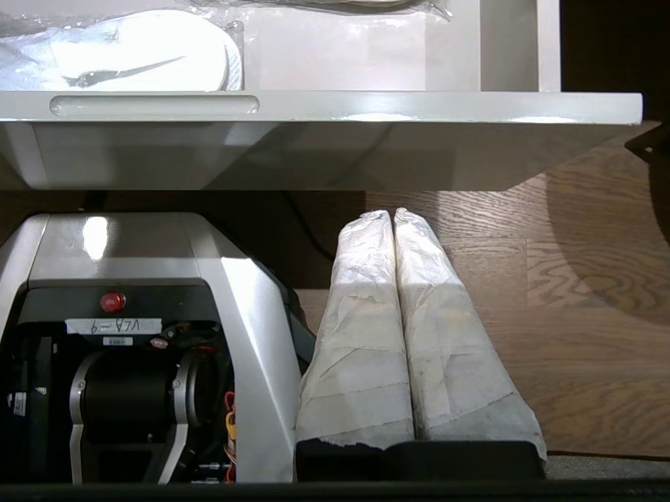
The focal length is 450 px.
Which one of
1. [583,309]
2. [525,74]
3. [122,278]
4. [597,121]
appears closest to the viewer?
[597,121]

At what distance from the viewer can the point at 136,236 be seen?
609mm

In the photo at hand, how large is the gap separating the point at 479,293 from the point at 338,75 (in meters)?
0.515

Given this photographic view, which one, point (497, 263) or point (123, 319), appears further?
point (497, 263)

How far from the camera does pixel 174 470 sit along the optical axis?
615 millimetres

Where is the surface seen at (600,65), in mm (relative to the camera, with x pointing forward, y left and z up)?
(827, -502, 350)

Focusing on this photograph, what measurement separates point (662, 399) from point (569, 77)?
2.047 ft

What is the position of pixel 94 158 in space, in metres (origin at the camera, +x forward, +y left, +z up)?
(0.351, 0.183, 0.071)

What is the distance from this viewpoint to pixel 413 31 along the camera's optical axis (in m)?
0.457

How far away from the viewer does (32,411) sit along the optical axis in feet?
2.108

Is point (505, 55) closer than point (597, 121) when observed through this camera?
No

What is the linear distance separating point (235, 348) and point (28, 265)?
301 mm

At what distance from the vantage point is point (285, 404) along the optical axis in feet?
1.933

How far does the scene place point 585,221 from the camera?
2.676 ft

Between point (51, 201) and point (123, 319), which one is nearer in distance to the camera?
point (123, 319)

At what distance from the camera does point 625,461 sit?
2.196ft

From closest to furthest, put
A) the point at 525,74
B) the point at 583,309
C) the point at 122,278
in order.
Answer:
1. the point at 525,74
2. the point at 122,278
3. the point at 583,309

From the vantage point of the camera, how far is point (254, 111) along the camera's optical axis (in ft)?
0.844

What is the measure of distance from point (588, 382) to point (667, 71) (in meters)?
0.603

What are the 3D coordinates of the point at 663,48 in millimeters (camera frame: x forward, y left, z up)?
(823, -622, 384)

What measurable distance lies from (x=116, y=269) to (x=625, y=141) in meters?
0.898

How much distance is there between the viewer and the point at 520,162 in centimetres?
34.3

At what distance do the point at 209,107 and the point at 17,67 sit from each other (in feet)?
0.997
